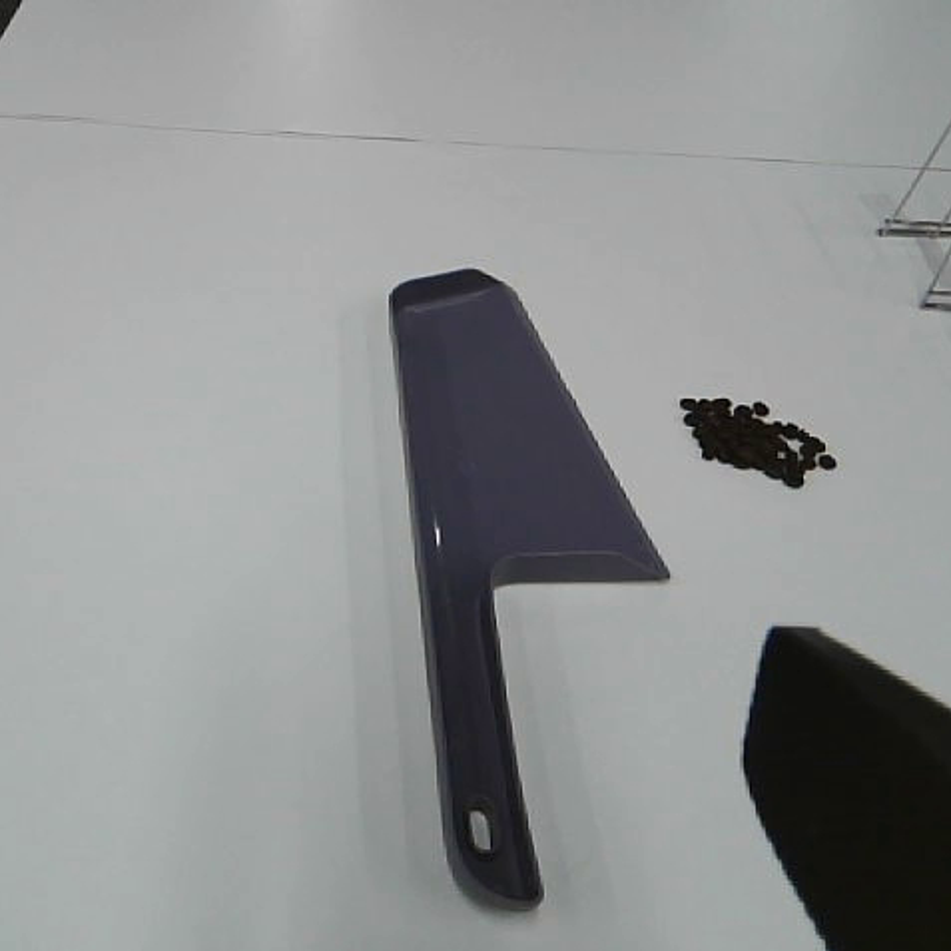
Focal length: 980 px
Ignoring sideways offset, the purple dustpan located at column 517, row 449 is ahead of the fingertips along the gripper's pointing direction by 33.8 cm.
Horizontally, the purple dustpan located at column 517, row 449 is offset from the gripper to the right.
